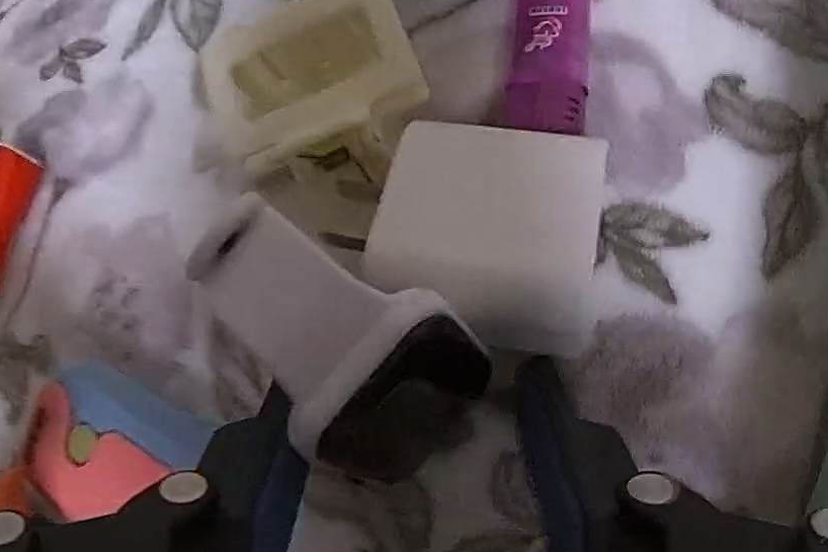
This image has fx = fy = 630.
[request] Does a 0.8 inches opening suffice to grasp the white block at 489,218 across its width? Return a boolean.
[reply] false
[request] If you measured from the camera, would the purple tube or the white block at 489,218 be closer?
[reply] the white block
